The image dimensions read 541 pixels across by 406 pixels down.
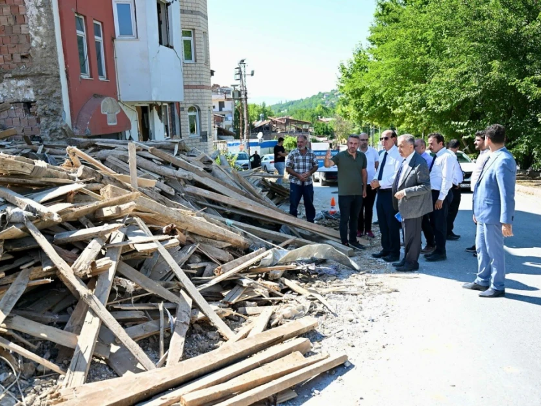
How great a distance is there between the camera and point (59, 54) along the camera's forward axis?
10159 millimetres

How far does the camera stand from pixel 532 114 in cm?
1739

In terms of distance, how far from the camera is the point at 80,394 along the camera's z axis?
3543mm

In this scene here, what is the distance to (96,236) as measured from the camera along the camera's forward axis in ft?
16.4

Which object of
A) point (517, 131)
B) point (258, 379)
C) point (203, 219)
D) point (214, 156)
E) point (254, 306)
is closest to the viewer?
point (258, 379)

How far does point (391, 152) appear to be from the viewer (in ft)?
26.7

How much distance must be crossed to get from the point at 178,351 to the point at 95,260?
3.97 ft

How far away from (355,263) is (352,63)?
29359mm

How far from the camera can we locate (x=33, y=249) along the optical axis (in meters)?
4.80

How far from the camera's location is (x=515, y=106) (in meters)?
17.7

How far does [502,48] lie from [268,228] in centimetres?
1328

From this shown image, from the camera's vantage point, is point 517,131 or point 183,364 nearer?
point 183,364

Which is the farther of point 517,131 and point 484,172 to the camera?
point 517,131

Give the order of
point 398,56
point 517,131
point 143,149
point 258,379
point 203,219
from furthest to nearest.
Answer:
1. point 398,56
2. point 517,131
3. point 143,149
4. point 203,219
5. point 258,379

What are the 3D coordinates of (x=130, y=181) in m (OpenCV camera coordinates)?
(-1.93, -0.29, 6.63)

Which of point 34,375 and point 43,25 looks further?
point 43,25

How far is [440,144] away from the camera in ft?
26.2

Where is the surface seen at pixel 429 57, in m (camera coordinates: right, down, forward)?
(7.27, -6.65, 22.20)

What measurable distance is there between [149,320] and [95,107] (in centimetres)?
817

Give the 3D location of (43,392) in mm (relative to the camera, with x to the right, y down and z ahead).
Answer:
(-1768, 1475, 3748)

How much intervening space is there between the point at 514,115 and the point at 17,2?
53.5 feet

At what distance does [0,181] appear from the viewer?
17.7 feet

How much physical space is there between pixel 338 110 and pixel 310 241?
38.4 metres
